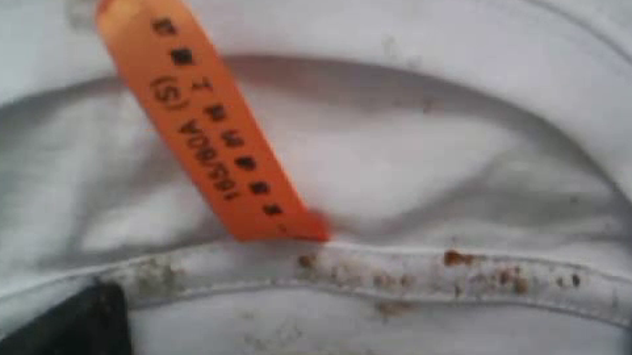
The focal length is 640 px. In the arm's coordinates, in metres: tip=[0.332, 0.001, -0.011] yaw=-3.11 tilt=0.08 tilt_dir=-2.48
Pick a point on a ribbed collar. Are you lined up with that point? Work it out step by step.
Ribbed collar: at (394, 303)
Spot straight below the gripper: (385, 324)
Gap right in the image ≈ 0.002 m
Gap up in the image ≈ 0.005 m
Image right, in the arm's axes = (cos(yaw), sin(yaw)) = (cos(-3.11), sin(-3.11)) = (-1.000, -0.032)
Image up, in the arm's axes = (-sin(yaw), cos(yaw)) = (0.032, -1.000)
Move = gap right * image right + gap up * image up = 0.002 * (-1.000, -0.032) + 0.005 * (0.032, -1.000) = (-0.002, -0.005) m
Goal = tip + move = (0.332, 0.001) + (-0.002, -0.005) = (0.330, -0.004) m
Length of the move = sqrt((-0.002)^2 + (-0.005)^2) = 0.005 m
Lined up (within 0.02 m)? 0.005 < 0.02, so yes
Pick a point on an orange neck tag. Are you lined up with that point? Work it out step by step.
Orange neck tag: at (204, 107)
Spot straight below the gripper: (385, 324)
Gap right in the image ≈ -0.029 m
Gap up in the image ≈ 0.045 m
Image right, in the arm's axes = (cos(yaw), sin(yaw)) = (cos(-3.11), sin(-3.11)) = (-1.000, -0.032)
Image up, in the arm's axes = (-sin(yaw), cos(yaw)) = (0.032, -1.000)
Move = gap right * image right + gap up * image up = -0.029 * (-1.000, -0.032) + 0.045 * (0.032, -1.000) = (0.030, -0.044) m
Goal = tip + move = (0.332, 0.001) + (0.030, -0.044) = (0.362, -0.043) m
Length of the move = sqrt(0.030^2 + (-0.044)^2) = 0.053 m
Lined up (within 0.02 m)? 0.053 >= 0.02, so no
